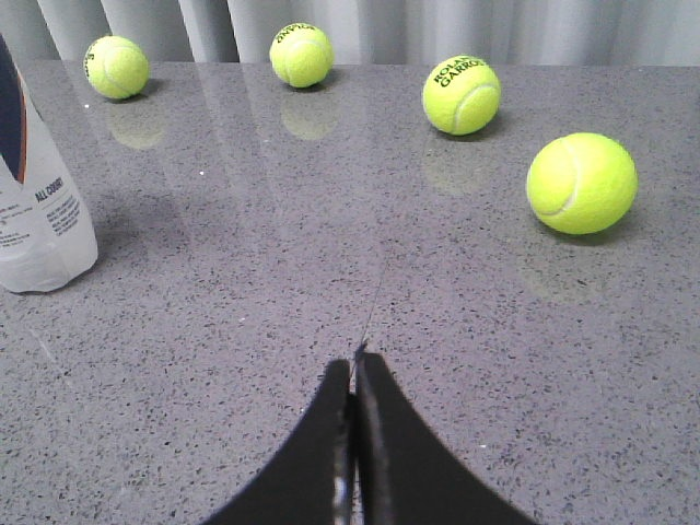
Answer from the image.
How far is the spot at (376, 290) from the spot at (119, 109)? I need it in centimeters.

44 cm

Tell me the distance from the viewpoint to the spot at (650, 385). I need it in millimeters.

265 mm

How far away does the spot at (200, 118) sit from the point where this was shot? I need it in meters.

0.58 m

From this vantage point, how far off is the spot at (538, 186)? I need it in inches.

14 in

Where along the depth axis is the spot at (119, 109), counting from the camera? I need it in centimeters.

62 cm

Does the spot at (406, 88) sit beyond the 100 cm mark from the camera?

No

